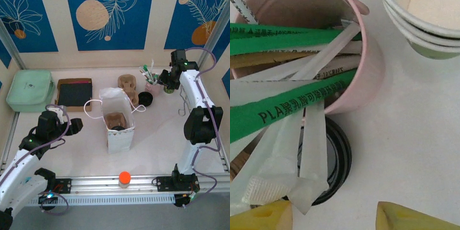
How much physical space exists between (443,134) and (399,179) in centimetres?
6.2

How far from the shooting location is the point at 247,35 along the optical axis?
0.506 ft

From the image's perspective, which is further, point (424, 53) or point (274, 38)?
point (424, 53)

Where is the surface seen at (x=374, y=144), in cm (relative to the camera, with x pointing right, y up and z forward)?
(3.0, -3.1, 26.2)

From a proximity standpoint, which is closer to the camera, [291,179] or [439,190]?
[291,179]

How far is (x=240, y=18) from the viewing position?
0.17 metres

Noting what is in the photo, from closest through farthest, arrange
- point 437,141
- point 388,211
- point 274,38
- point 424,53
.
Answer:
1. point 388,211
2. point 274,38
3. point 424,53
4. point 437,141

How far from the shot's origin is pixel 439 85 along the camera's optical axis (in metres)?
0.24

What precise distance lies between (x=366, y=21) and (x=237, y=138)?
0.671 ft

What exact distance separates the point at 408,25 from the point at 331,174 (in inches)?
6.30

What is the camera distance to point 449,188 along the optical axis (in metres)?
0.24

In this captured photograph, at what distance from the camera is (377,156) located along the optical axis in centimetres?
26.1

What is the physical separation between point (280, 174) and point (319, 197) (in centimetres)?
15.3

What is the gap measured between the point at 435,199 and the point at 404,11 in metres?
0.20

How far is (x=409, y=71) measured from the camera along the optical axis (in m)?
0.25

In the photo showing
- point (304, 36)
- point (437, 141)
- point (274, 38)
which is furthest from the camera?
point (437, 141)

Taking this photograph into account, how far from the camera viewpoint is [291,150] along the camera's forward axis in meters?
0.11

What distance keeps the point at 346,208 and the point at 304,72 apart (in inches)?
6.93

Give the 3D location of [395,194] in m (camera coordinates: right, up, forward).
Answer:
(0.052, -0.082, 0.259)

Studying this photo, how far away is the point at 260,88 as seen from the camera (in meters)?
0.11

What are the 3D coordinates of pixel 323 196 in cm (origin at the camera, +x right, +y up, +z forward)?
(-2.1, -7.8, 23.7)

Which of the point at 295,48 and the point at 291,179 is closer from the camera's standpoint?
the point at 291,179

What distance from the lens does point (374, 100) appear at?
25.9 cm
